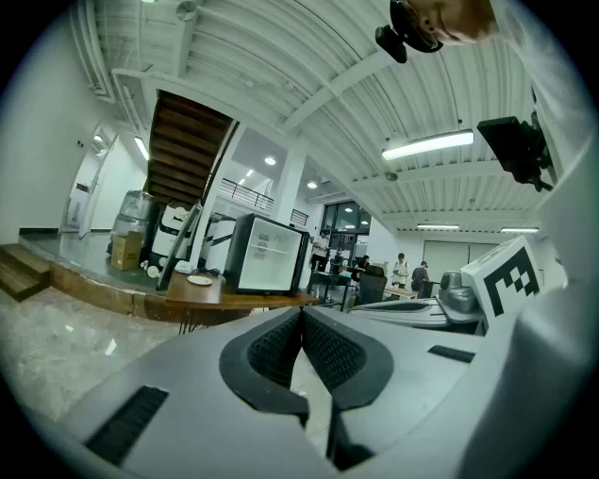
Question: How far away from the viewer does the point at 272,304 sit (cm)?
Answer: 87.1 cm

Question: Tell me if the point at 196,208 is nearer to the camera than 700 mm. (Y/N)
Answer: N

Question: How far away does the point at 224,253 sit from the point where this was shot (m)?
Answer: 1.958 m

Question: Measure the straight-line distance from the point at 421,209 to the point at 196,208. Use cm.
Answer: 530.9 cm

